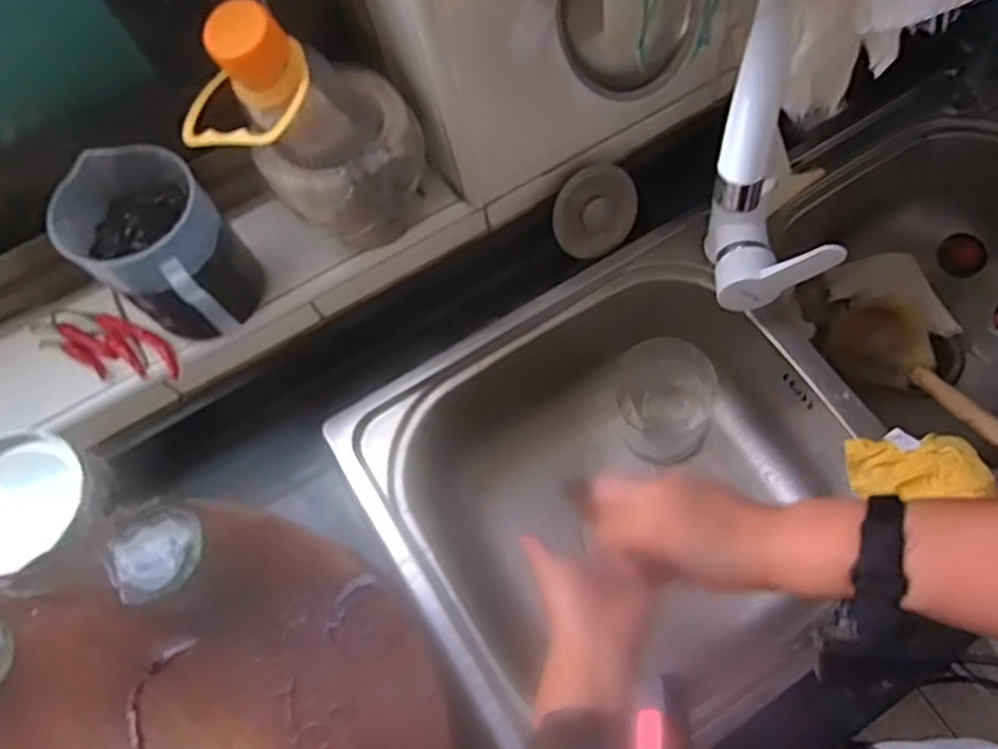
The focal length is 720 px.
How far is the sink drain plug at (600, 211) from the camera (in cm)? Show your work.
Opposite edges: (596, 162), (596, 259)
Physical span ≈ 8.9 cm
Apparent span = 259 − 162 = 97 px
Distance = focal length × physical span ÷ apparent span = 720 × 8.9 ÷ 97 = 66.1 cm
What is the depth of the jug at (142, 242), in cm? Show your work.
Opposite edges: (69, 169), (257, 308)
Physical span ≈ 17.0 cm
Apparent span = √((257 − 69)² + (308 − 169)²) = 234 px
Distance = focal length × physical span ÷ apparent span = 720 × 17.0 ÷ 234 = 52.3 cm
